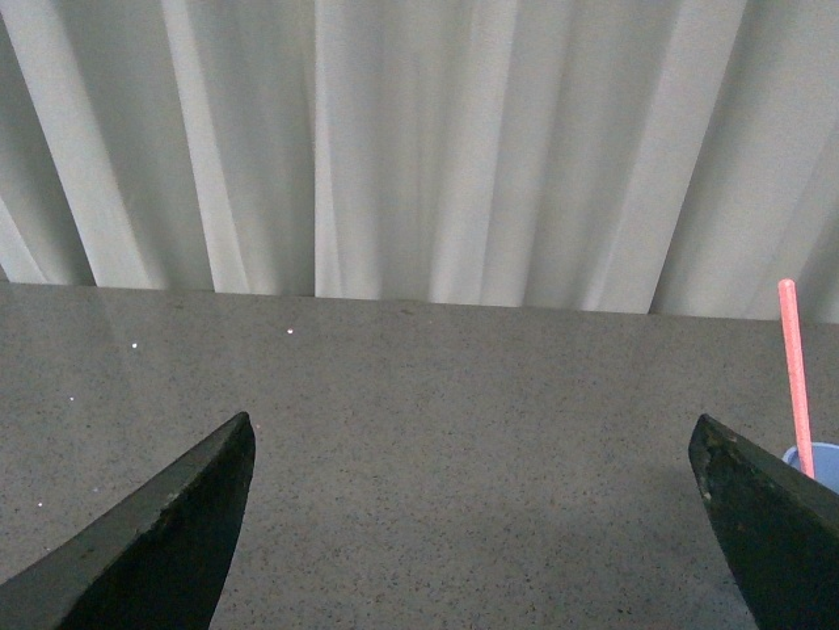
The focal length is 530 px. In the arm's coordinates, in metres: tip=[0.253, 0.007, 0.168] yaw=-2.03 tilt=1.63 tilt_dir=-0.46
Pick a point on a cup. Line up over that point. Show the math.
Cup: pixel (826, 453)
Spot straight below the gripper: below the picture
Offset right in the picture ≈ 0.264 m
Offset up in the picture ≈ 0.181 m
Picture right, in the arm's axes = (cos(yaw), sin(yaw)) = (cos(-2.03), sin(-2.03)) = (-0.443, -0.896)
Picture up, in the arm's axes = (-sin(yaw), cos(yaw)) = (0.896, -0.443)
Move = offset right * picture right + offset up * picture up = 0.264 * (-0.443, -0.896) + 0.181 * (0.896, -0.443) = (0.045, -0.317) m
Goal = tip + move = (0.253, 0.007) + (0.045, -0.317) = (0.298, -0.310) m
Length of the move = sqrt(0.045^2 + (-0.317)^2) = 0.320 m
Lined up before moving (within 0.02 m)? 0.320 >= 0.02, so no
